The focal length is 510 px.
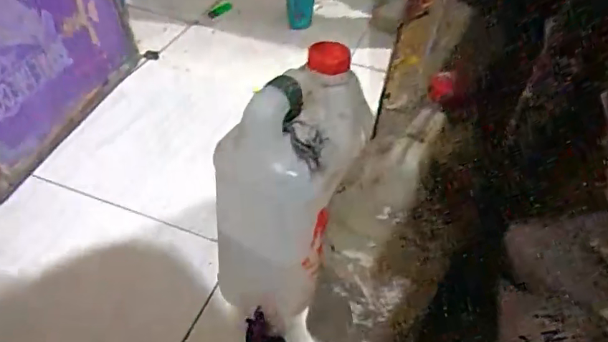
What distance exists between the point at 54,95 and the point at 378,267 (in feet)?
2.04

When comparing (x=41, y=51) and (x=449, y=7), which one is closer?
(x=449, y=7)

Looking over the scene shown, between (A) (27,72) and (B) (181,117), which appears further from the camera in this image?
(B) (181,117)

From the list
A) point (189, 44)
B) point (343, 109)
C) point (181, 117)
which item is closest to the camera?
point (343, 109)

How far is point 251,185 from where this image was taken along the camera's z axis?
1.655 ft

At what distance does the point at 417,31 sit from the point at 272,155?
0.35 m

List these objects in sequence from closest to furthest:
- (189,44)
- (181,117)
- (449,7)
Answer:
(449,7)
(181,117)
(189,44)

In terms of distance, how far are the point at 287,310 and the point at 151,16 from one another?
88.8 cm

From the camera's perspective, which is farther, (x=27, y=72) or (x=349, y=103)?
(x=27, y=72)

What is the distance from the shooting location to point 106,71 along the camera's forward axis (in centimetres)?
97.0

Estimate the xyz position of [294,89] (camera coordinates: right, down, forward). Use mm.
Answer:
(-9, -76, 473)

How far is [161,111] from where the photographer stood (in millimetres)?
988

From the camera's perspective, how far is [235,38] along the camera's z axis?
118.8 centimetres

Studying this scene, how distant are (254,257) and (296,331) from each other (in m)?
0.11

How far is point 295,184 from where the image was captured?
489 millimetres

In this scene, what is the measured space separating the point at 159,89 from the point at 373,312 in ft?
2.20

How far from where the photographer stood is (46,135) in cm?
79.5

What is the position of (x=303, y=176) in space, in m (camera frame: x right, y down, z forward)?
(-0.001, 0.004, 0.480)

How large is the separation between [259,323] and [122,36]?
669mm

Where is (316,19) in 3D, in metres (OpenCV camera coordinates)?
(0.030, -0.378, 1.270)

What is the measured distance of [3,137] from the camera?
2.498ft

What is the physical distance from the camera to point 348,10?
131.3 cm

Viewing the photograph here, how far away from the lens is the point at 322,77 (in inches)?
20.13
